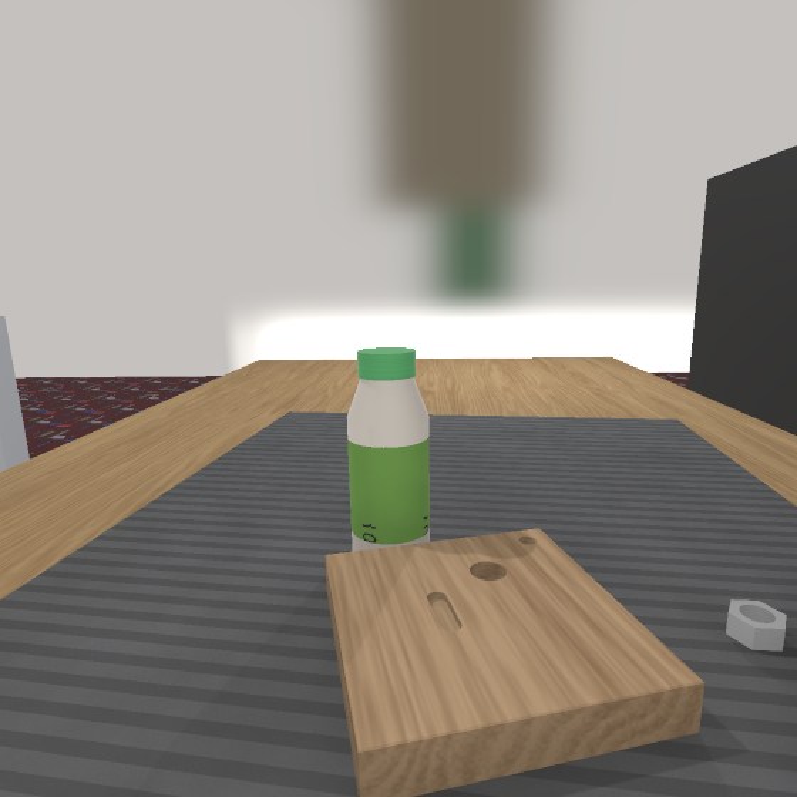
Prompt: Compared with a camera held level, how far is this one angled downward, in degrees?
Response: 12

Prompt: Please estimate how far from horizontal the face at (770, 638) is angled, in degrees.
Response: 90

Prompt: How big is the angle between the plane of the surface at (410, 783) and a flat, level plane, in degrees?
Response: 90

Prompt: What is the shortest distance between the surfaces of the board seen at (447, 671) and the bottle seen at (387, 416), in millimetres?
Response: 10

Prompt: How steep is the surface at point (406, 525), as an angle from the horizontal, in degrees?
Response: 90

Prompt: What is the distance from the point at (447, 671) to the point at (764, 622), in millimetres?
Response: 144

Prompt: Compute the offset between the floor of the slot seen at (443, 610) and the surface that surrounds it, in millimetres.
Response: 3

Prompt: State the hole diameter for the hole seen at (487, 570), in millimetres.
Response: 16

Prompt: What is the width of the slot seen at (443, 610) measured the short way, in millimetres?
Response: 8

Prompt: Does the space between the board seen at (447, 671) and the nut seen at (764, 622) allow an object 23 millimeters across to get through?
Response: yes

